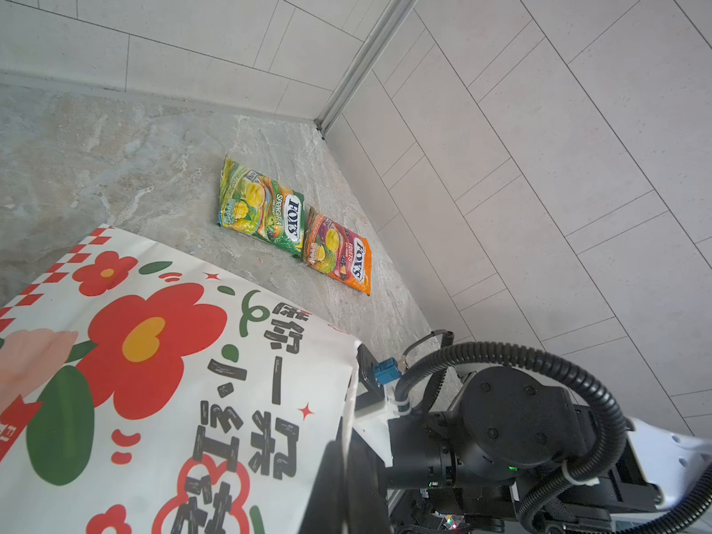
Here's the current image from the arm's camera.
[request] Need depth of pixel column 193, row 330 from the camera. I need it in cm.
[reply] 19.1 cm.
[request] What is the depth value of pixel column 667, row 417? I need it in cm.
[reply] 55.7 cm.
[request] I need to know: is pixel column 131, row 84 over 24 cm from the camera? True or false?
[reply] True.
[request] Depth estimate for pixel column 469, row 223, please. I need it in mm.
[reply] 689 mm.
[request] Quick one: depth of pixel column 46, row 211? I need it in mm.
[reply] 330 mm.
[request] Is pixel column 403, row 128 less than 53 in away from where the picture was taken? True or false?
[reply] True.
